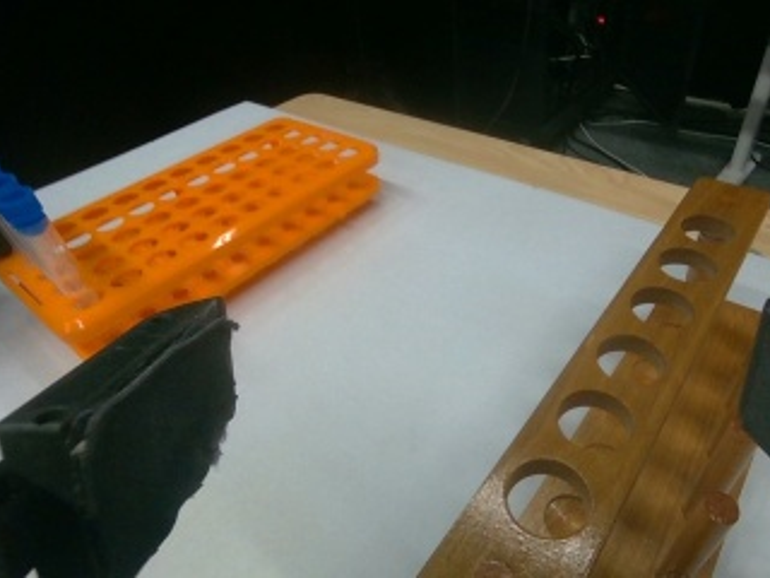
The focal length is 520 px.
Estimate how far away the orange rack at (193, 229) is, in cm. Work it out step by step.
True span ≈ 23.8 cm
Edges: (33, 307), (374, 150)
Apparent span = √((374 - 33)² + (307 - 150)²) = 375 px
Depth = focal length · true span / apparent span = 520 · 23.8 / 375 = 33.0 cm
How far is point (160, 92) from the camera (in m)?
1.15
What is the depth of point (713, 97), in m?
1.95
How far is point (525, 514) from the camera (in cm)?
21.4
